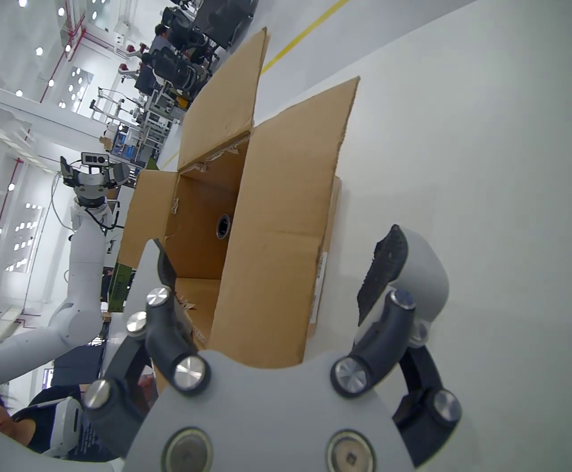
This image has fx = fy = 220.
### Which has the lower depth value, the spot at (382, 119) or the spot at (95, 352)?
the spot at (382, 119)

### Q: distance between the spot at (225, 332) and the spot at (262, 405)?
14.3 cm

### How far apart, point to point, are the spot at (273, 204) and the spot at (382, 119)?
23.1 cm

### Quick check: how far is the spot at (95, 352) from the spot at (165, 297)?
531.3 cm

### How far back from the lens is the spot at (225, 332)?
17.9 cm

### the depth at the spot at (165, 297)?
8.1 cm

